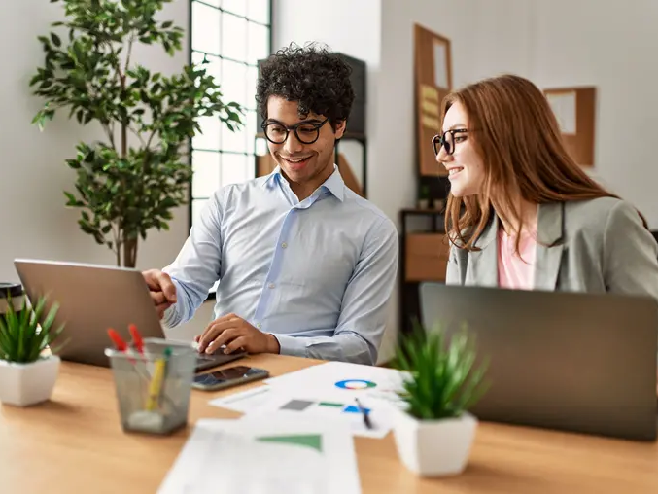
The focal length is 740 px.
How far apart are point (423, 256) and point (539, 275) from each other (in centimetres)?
362

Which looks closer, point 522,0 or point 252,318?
point 252,318

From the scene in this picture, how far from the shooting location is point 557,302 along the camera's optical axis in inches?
39.9

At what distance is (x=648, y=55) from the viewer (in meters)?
6.06

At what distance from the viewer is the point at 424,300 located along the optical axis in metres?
1.10

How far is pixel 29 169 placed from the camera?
10.5ft

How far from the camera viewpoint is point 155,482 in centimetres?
90

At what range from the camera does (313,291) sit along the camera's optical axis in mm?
2022

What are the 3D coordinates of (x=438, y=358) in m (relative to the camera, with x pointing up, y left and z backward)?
(-0.14, -0.14, -0.92)

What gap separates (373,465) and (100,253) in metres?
2.83

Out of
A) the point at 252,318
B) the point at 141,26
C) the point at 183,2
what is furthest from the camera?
the point at 183,2

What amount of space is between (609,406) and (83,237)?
2.85 metres

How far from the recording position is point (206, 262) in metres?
2.15

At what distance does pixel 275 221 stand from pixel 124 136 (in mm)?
1430

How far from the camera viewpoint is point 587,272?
59.3 inches

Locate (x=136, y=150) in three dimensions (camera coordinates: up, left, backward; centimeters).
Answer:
(45, 89, -344)

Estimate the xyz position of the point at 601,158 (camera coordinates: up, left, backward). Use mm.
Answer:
(745, -2304, -6279)

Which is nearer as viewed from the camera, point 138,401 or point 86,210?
point 138,401

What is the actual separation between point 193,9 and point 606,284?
3321mm

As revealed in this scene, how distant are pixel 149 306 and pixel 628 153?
564 centimetres

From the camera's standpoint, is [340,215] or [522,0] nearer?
[340,215]

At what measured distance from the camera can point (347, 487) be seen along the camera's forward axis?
88 centimetres

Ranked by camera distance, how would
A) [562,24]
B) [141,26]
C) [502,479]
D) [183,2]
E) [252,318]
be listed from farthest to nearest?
1. [562,24]
2. [183,2]
3. [141,26]
4. [252,318]
5. [502,479]
